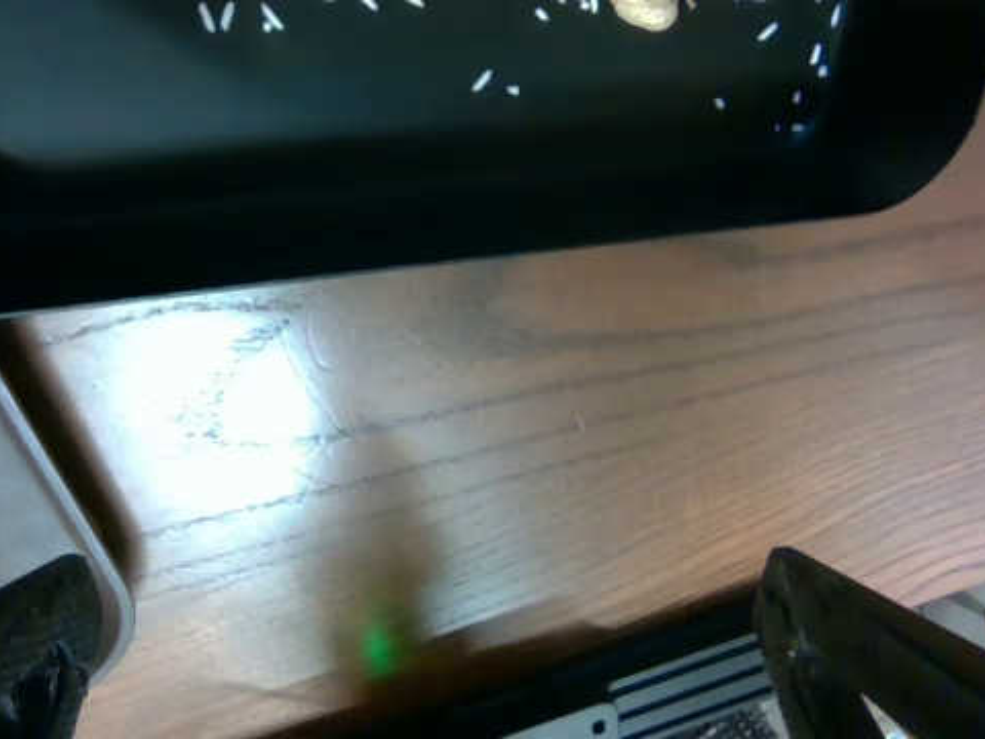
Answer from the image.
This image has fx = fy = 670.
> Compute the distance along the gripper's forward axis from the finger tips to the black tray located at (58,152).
Roughly 104 millimeters ahead of the tips.
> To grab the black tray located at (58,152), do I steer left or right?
Left, I think.
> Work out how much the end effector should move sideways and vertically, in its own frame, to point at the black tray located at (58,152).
The gripper should go 92 millimeters left and 51 millimeters up.
